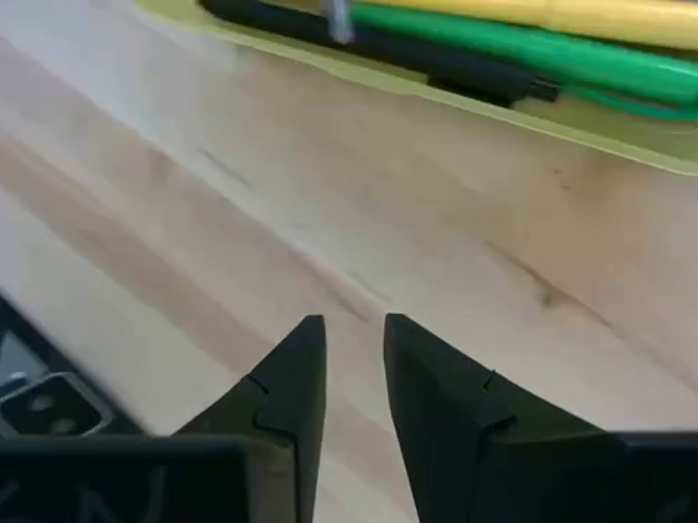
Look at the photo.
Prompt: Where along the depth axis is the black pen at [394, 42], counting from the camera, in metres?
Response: 0.170 metres.

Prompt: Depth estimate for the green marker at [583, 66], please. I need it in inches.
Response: 5.9 inches.

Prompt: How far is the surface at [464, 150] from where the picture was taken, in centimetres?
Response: 17.3 centimetres.

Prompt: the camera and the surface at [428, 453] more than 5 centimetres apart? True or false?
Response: True.

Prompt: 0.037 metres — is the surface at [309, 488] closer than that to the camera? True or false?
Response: False.

